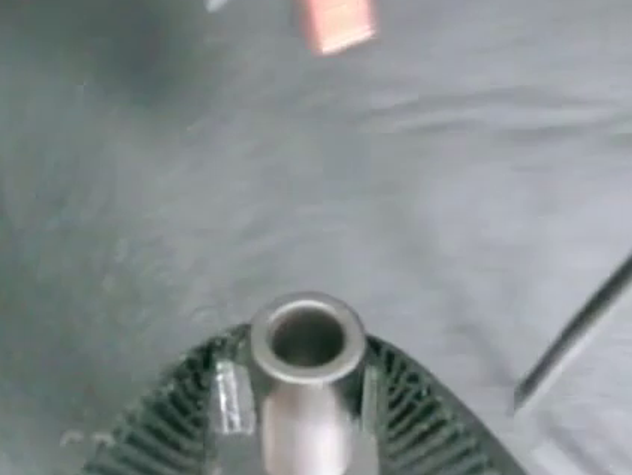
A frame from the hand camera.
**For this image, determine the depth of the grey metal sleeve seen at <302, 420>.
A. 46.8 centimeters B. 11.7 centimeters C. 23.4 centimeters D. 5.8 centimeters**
B

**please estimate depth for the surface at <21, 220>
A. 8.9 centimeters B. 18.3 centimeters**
B

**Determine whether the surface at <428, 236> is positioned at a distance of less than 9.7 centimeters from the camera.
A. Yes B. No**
B

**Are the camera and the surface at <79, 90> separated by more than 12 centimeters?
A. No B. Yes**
B

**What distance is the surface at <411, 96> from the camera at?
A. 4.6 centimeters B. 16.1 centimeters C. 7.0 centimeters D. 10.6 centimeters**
B

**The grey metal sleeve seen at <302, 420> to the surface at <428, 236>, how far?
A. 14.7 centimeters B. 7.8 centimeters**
B

